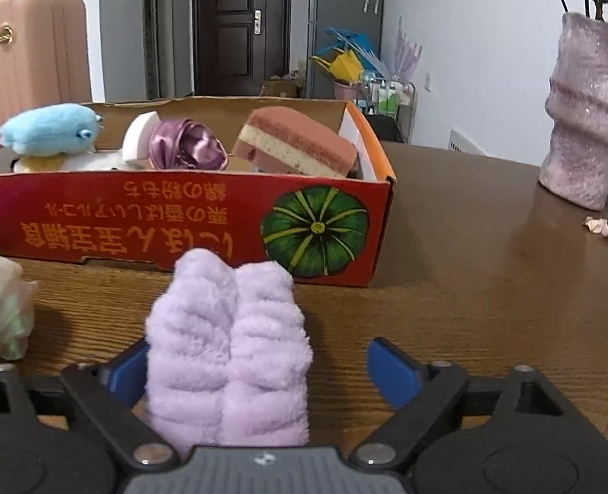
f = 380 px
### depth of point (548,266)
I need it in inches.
10.6 inches

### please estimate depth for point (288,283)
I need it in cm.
14.0 centimetres

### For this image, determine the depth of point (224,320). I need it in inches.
4.5 inches

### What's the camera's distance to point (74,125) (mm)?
242 millimetres

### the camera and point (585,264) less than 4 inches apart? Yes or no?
No

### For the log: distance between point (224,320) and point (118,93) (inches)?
120.2 inches

